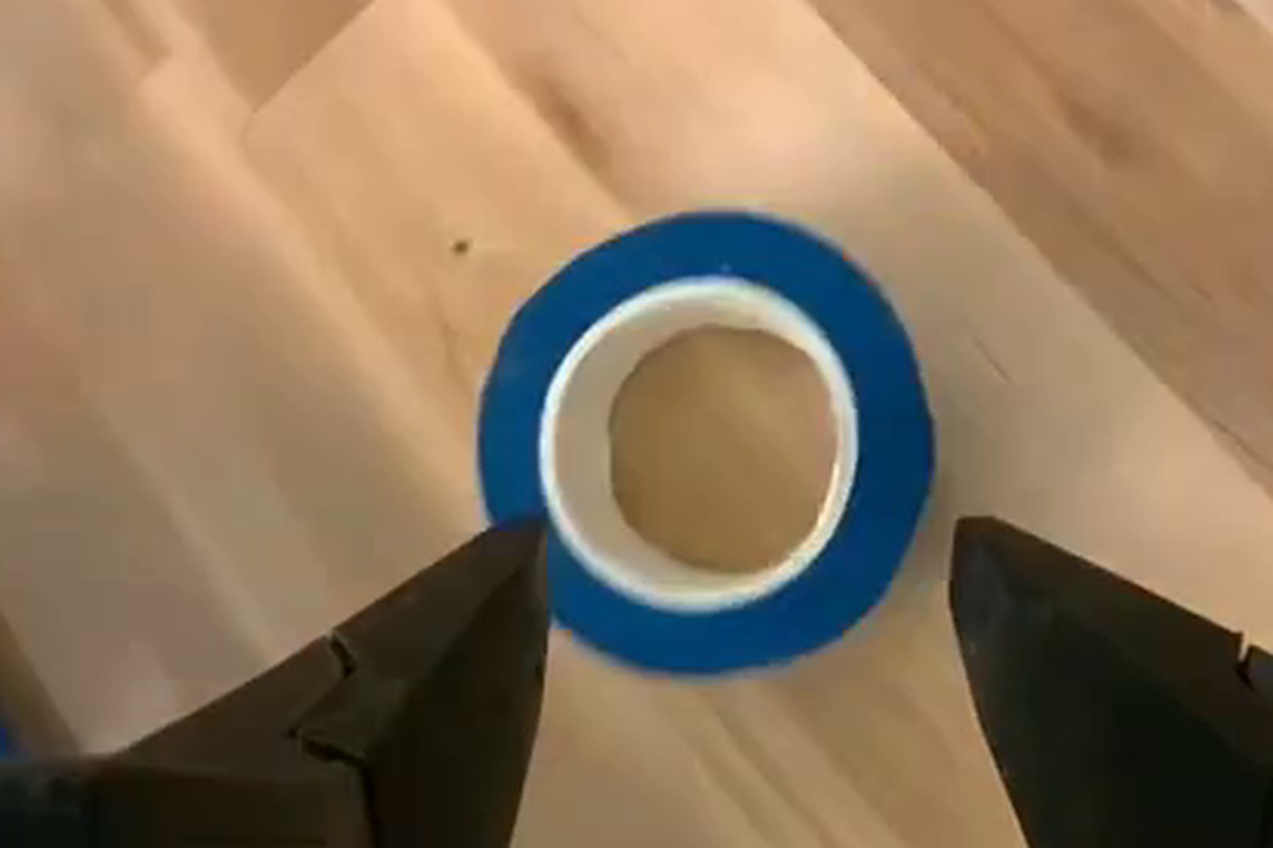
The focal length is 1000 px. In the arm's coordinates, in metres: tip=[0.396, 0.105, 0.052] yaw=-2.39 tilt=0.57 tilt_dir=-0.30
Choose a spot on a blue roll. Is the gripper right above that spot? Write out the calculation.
Blue roll: at (708, 268)
Where the gripper would land: (806, 573)
Error right in the image ≈ -0.012 m
Error up in the image ≈ 0.041 m
Image right, in the arm's axes = (cos(yaw), sin(yaw)) = (cos(-2.39), sin(-2.39)) = (-0.731, -0.683)
Image up, in the arm's axes = (-sin(yaw), cos(yaw)) = (0.683, -0.731)
Move = error right × image right + error up × image up = -0.012 × (-0.731, -0.683) + 0.041 × (0.683, -0.731) = (0.037, -0.022) m
New position = tip + move = (0.396, 0.105) + (0.037, -0.022) = (0.433, 0.083) m
Distance to move = √(0.037² + (-0.022)²) = 0.043 m
Lined up (within 0.02 m)? 0.043 ≥ 0.02, so no
